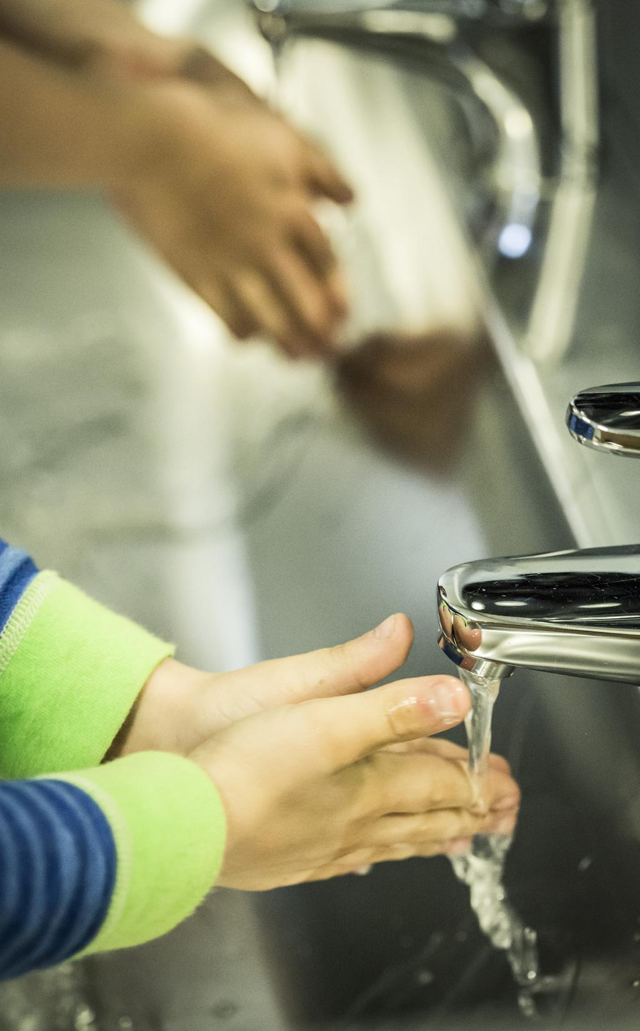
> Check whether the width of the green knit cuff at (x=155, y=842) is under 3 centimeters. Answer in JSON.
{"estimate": false}
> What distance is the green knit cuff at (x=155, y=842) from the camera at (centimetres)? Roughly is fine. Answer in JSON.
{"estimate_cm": 50}
